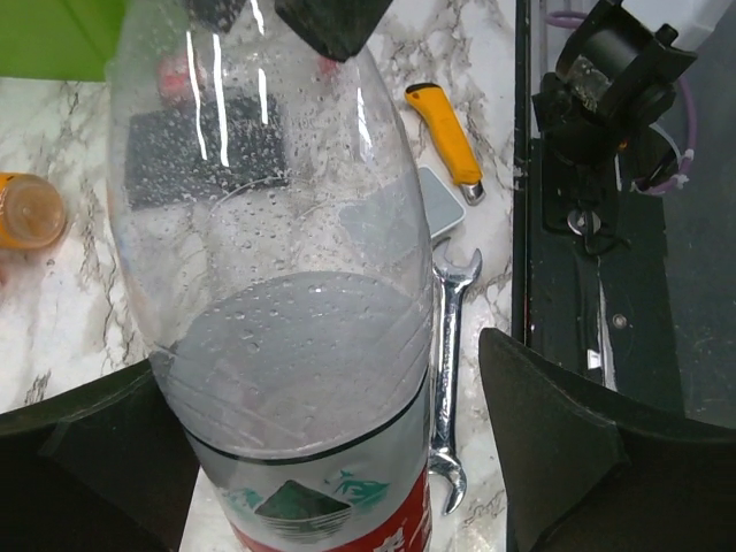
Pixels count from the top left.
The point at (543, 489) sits 9.4 centimeters from the camera.
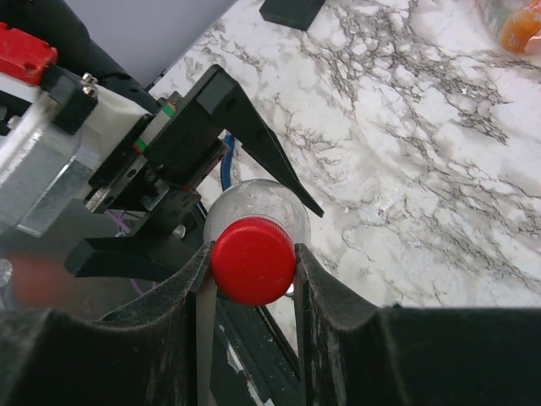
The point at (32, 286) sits 69.6 centimeters from the camera.
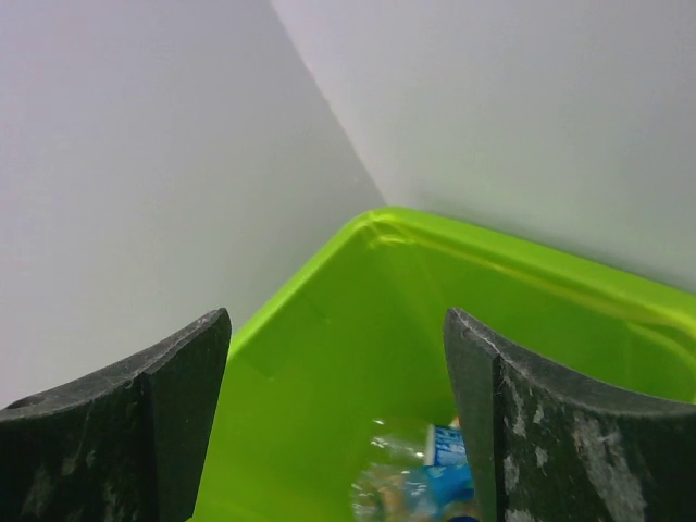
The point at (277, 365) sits 38.8 centimeters from the camera.
